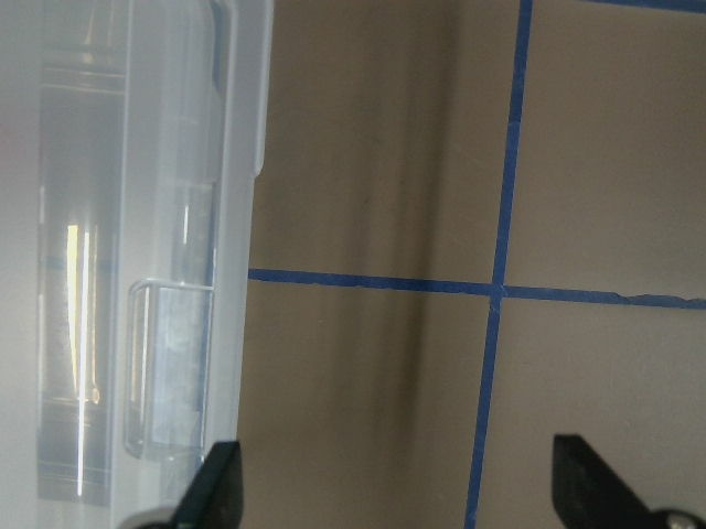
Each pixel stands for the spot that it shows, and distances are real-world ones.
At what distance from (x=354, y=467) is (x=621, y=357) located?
0.249 meters

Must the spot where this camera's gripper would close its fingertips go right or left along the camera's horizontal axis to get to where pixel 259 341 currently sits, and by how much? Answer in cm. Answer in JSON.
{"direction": "left", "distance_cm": 9.4}

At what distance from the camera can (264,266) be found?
417 millimetres

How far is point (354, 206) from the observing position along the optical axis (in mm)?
413

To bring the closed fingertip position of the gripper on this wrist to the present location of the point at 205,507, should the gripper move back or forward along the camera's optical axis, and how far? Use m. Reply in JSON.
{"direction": "back", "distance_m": 0.047}

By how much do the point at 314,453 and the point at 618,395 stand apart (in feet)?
0.877

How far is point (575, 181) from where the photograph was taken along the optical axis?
1.367 ft

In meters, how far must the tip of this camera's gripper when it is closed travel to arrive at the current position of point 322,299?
0.267

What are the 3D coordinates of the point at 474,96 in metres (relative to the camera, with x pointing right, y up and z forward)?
(0.092, 0.131, 0.405)

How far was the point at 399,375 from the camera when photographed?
17.02 inches

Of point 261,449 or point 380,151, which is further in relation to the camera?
point 261,449

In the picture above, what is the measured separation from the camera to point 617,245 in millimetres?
425

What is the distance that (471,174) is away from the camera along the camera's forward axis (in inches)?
16.26

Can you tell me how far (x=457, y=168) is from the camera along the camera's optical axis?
41.2 centimetres

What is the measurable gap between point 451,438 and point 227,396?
250 millimetres

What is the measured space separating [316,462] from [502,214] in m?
0.264

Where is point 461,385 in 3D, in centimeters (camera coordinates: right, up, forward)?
(8.7, -10.6, 43.5)

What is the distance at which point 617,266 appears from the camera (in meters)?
0.427

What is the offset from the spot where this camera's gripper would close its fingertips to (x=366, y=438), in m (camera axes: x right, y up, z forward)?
(-0.005, -0.092, 0.279)

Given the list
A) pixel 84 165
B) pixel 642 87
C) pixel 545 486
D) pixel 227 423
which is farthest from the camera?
pixel 545 486

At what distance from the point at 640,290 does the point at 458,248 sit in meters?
0.160

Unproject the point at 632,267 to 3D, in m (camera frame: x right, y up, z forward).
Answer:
(0.229, -0.005, 0.427)

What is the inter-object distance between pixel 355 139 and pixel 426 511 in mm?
328

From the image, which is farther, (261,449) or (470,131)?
(261,449)

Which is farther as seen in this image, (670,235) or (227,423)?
(670,235)

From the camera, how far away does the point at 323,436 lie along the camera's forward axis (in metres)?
0.437

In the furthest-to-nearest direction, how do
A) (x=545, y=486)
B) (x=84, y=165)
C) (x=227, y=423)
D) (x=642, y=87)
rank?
1. (x=545, y=486)
2. (x=642, y=87)
3. (x=84, y=165)
4. (x=227, y=423)
